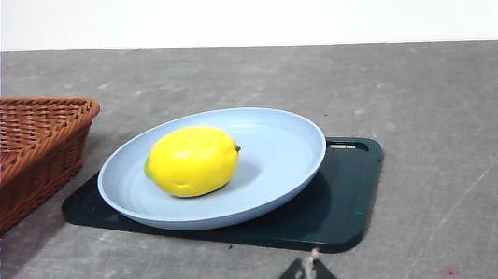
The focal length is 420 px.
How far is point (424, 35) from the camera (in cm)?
71.3
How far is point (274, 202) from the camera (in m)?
0.31
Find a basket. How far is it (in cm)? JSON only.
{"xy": [50, 160], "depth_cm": 37.6}
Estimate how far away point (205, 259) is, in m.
0.31
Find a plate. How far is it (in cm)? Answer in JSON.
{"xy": [283, 145], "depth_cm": 41.7}
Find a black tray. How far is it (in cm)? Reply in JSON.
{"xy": [327, 216], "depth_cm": 33.5}
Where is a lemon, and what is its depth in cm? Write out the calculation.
Location: (192, 161)
Opposite edges: (146, 161), (236, 161)
Span in pixels = 236 - 146 = 90 px
True span ~ 7.4 cm
Depth = focal length * true span / span in pixels = 420 * 7.4 / 90 = 34.5 cm
